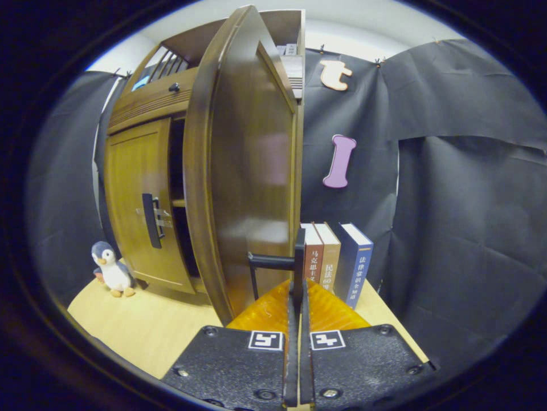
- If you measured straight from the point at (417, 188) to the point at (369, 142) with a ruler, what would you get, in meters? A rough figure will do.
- approximately 0.40m
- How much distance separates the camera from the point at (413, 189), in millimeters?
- approximately 710mm
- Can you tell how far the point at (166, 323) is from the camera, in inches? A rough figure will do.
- approximately 14in
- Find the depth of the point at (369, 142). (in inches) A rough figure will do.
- approximately 34in
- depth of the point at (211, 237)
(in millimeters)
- approximately 97mm
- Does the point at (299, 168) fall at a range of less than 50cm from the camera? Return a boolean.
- true
